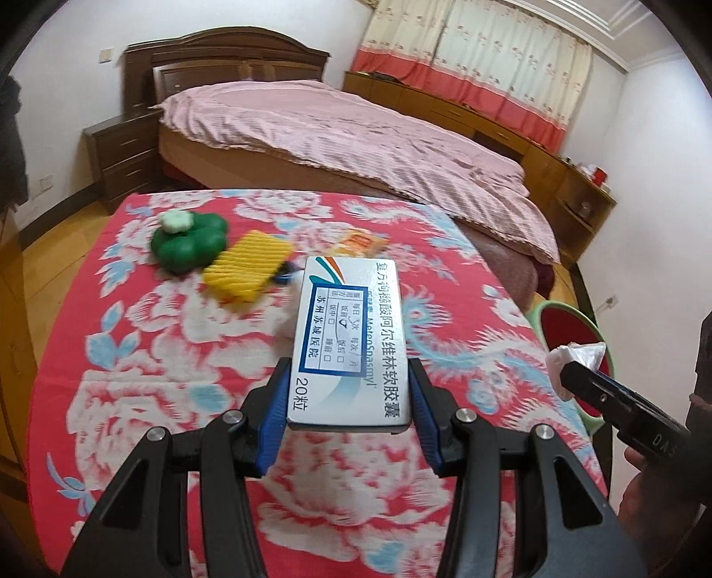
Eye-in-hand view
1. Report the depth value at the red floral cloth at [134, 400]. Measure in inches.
5.7 in
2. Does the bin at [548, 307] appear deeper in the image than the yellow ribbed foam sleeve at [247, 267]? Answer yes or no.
yes
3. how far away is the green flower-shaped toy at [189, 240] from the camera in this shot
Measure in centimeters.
23.6 cm
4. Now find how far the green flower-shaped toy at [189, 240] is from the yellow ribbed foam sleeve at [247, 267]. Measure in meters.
0.073 m
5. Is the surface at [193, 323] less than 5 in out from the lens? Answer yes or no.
no
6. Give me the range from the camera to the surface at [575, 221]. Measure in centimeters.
182.4 cm
